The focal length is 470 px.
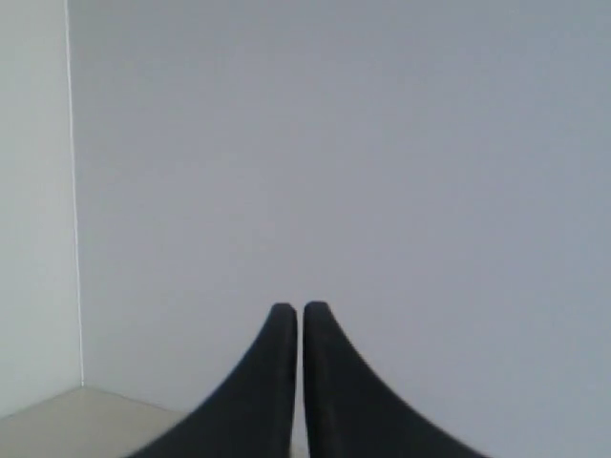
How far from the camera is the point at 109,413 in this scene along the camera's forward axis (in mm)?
717

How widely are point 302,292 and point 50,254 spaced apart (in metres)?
0.40

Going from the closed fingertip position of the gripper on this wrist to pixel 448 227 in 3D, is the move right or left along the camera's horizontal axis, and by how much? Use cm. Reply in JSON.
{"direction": "right", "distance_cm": 17.9}

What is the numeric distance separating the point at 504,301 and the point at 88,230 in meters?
0.63

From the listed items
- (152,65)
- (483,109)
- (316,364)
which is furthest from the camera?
(152,65)

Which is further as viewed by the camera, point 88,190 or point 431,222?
point 88,190

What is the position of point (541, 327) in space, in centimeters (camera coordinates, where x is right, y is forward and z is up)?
(28.2, 56.5, -14.1)

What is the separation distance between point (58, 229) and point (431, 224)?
562mm

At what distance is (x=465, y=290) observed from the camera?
587mm

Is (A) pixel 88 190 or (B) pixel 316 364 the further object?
(A) pixel 88 190

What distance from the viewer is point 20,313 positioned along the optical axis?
0.69 m

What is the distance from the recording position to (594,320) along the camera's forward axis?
21.51 inches

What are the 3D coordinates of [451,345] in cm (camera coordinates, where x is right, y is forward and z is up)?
(18.6, 60.1, -17.3)

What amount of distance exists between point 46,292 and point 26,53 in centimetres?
35.2

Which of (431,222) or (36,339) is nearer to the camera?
(431,222)

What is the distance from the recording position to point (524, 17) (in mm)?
535

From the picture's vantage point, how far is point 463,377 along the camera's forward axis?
1.971 ft

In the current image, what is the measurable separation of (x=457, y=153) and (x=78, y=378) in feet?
2.29

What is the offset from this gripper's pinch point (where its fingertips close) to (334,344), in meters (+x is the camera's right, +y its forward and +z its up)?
(0.007, -0.026, 0.005)

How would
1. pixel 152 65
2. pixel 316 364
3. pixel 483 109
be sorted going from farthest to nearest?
pixel 152 65 > pixel 483 109 > pixel 316 364

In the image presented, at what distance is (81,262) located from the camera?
2.551ft

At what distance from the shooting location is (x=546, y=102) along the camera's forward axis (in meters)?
0.54

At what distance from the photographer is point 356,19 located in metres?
0.59

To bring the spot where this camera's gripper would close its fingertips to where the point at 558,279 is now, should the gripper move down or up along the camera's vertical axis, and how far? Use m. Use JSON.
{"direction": "down", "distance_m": 0.049}

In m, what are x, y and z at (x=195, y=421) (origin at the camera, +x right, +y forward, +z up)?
(-0.016, 0.069, -0.031)

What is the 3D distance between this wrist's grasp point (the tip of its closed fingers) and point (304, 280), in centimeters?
54.0

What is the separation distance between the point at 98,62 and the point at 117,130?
0.11m
